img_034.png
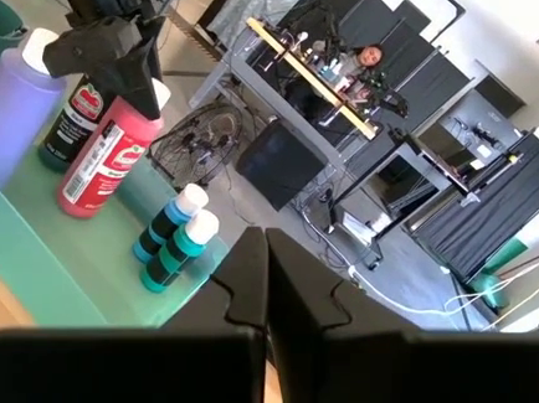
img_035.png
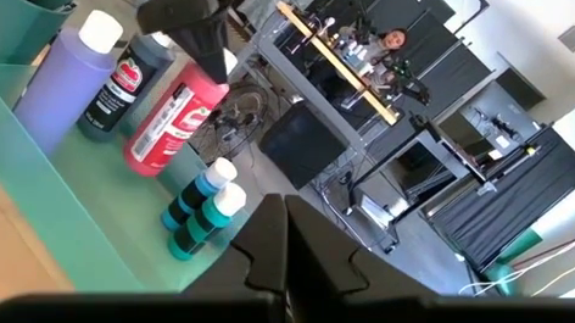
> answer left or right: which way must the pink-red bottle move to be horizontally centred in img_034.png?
right
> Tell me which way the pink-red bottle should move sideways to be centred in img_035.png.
right
